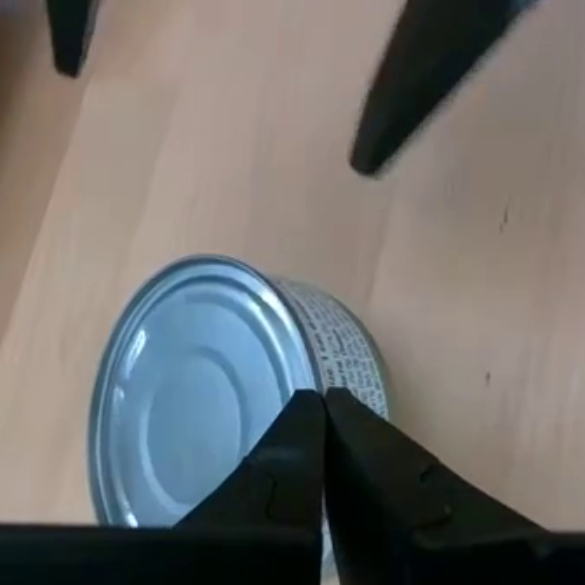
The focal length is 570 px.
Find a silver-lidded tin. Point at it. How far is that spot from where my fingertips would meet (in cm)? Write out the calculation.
Where the fingertips would meet: at (306, 416), depth ≈ 11.0 cm
Silver-lidded tin: at (235, 336), depth ≈ 12.4 cm
Ahead = object depth - fingertip depth = 12.4 - 11.0 = 1.4 cm
Right of the fingertips ≈ -1.4 cm
Down from the fingertips ≈ -1.5 cm
Straight-line distance = √(ahead² + right² + down²) = √(1.4² + (-1.4)² + (-1.5)²) = 2.5 cm
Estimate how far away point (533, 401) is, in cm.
15.4
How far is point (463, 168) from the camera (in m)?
0.177
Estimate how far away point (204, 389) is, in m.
0.128
